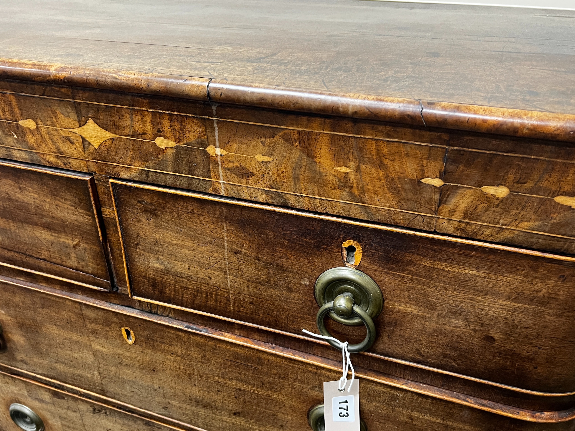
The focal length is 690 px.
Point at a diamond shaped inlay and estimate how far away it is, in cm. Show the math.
Position in the image: (93, 133)
Edge pixels: (69, 129), (122, 137)
Size in pixels = sqrt((122 - 69)^2 + (137 - 129)^2) = 54 px
Physical size ≈ 4.4 cm
Depth = focal length * physical size / size in pixels = 690 * 4.4 / 54 = 56.2 cm
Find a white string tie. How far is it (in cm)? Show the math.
Position in the image: (344, 360)
Edge pixels: (304, 329), (352, 384)
Size in pixels = sqrt((352 - 304)^2 + (384 - 329)^2) = 73 px
Physical size ≈ 6.1 cm
Depth = focal length * physical size / size in pixels = 690 * 6.1 / 73 = 57.7 cm
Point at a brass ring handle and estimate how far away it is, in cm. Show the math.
Position in the image: (353, 311)
Edge pixels: (319, 308), (375, 340)
Size in pixels = sqrt((375 - 319)^2 + (340 - 308)^2) = 64 px
Physical size ≈ 5.1 cm
Depth = focal length * physical size / size in pixels = 690 * 5.1 / 64 = 55.0 cm
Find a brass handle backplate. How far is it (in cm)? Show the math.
Position in the image: (348, 302)
Edge pixels: (332, 268), (369, 347)
Size in pixels = sqrt((369 - 332)^2 + (347 - 268)^2) = 87 px
Physical size ≈ 7.0 cm
Depth = focal length * physical size / size in pixels = 690 * 7.0 / 87 = 55.5 cm
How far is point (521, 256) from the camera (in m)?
0.493
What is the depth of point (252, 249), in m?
0.567
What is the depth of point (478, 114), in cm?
45.6
